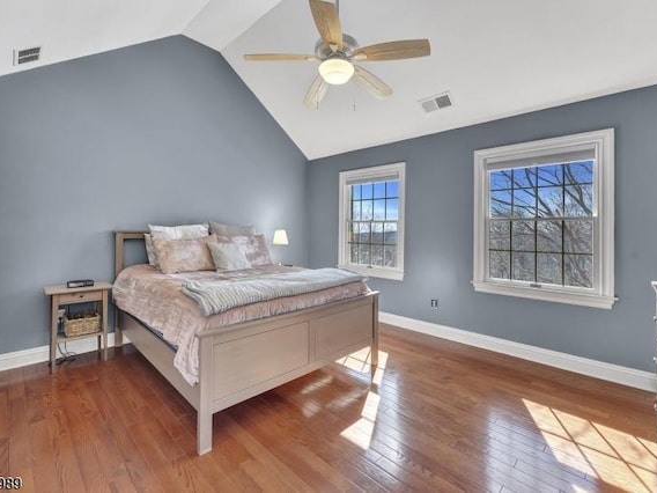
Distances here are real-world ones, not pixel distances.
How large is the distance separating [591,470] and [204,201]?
429 centimetres

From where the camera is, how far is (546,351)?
10.3 ft

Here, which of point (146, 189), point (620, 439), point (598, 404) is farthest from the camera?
point (146, 189)

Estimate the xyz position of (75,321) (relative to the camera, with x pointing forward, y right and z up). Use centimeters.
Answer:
(303, -231, -68)

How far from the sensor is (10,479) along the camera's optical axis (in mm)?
1643

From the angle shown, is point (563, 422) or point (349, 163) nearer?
point (563, 422)

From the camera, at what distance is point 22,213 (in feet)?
9.79

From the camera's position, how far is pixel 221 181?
443 cm

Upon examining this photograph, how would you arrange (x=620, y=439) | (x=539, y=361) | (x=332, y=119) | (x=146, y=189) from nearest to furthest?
(x=620, y=439) → (x=539, y=361) → (x=146, y=189) → (x=332, y=119)

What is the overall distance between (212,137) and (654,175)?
4.51 meters

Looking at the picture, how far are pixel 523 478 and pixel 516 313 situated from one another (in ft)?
6.42

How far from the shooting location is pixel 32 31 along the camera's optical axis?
2.33 metres

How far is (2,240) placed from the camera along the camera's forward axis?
2900 mm

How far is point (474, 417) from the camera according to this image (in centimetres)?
225

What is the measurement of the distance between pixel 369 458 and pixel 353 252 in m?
3.40

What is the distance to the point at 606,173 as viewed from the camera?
280 centimetres

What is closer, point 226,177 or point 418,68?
point 418,68

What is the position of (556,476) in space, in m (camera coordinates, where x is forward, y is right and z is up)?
(1.71, 1.19, -1.19)

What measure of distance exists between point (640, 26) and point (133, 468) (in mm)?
4214

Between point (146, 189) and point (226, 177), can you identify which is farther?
point (226, 177)

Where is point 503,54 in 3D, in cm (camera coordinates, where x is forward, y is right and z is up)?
(283, 150, 164)

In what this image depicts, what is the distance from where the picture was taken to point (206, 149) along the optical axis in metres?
4.26

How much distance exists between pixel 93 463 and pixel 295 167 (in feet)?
14.5
